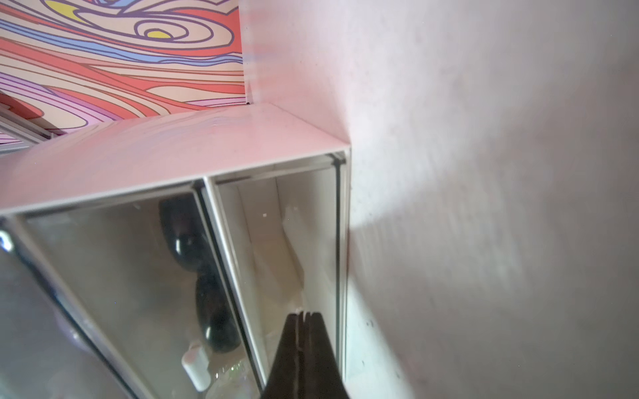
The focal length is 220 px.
> How far is pixel <105, 184> beyond pixel <521, 328> as seen from the camera (cm)? Return JSON.
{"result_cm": 2.9}
> What's the distance between pixel <353, 85> and pixel <543, 275> (cm)? Return JSON.
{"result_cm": 6.0}
> What is the depth value of pixel <543, 275> (cm)? Return JSON.
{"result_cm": 3.2}
> Verify: pixel <68, 269> has smaller depth from the camera than pixel <471, 311>. Return JSON.
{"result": false}
> Distance of pixel <353, 85> from the lens (cm)? Return JSON.
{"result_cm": 6.9}
> Find the distance between pixel <428, 331> and the camera. Give it in cm. Return JSON.
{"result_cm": 5.9}
